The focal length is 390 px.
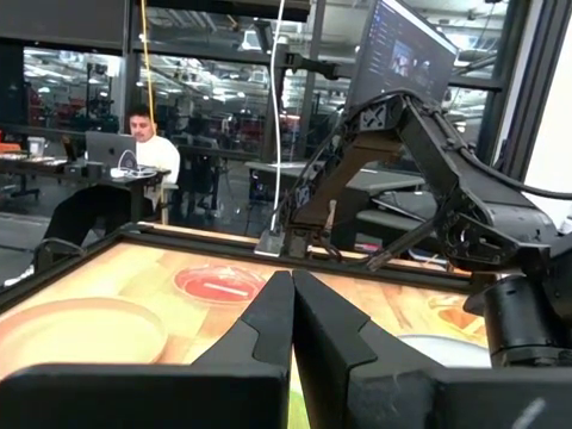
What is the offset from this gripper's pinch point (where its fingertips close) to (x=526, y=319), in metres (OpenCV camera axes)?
(0.166, 0.053, 0.172)

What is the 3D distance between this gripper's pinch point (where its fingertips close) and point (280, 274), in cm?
0.8

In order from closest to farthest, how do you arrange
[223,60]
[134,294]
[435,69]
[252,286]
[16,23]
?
1. [134,294]
2. [252,286]
3. [435,69]
4. [16,23]
5. [223,60]

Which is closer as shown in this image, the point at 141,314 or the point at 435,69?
the point at 141,314

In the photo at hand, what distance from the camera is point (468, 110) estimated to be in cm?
350.6

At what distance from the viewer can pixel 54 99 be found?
323.3 centimetres

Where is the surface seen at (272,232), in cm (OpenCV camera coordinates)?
(-3.4, 4.3, 88.8)

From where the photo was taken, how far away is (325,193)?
26.38 inches

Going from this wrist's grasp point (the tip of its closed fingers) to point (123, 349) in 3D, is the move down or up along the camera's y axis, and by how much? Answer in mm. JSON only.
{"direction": "down", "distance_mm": 138}

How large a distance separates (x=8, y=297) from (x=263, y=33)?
3.25 meters

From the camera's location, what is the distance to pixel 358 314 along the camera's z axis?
80 millimetres

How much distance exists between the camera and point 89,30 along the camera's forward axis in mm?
2653

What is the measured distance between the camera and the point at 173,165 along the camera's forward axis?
258.3cm

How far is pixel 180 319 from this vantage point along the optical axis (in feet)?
1.70

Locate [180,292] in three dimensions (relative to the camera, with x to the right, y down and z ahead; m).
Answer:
(-0.169, 0.125, 0.603)

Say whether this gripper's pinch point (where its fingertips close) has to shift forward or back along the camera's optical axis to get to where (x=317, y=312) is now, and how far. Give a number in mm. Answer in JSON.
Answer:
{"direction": "back", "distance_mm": 31}

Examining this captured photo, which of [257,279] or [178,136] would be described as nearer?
[257,279]

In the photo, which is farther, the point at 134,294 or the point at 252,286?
the point at 252,286

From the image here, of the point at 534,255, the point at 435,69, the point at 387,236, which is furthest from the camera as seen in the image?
the point at 435,69

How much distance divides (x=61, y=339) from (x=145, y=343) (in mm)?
98

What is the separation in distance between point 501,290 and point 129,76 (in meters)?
3.05

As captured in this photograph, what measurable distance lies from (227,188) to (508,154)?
9.636 feet

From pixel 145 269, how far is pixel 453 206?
51.4 cm

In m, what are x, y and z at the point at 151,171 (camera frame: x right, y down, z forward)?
(-0.856, -0.276, 2.392)

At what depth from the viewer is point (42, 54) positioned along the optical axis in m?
3.16

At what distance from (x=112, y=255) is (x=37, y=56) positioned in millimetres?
3381

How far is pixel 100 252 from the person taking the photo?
27.86 inches
